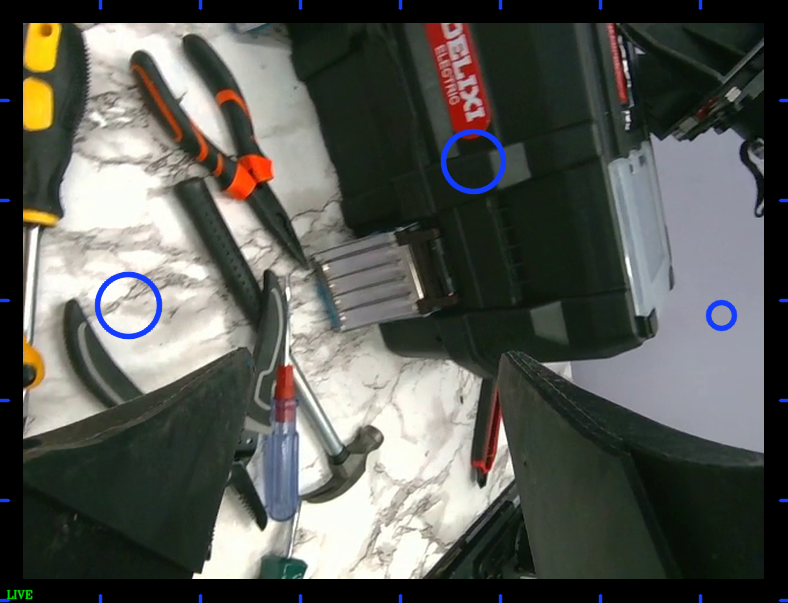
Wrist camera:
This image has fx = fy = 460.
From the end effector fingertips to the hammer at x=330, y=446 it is 209 mm.
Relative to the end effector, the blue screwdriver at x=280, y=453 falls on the left.
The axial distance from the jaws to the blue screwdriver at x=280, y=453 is 35 mm.
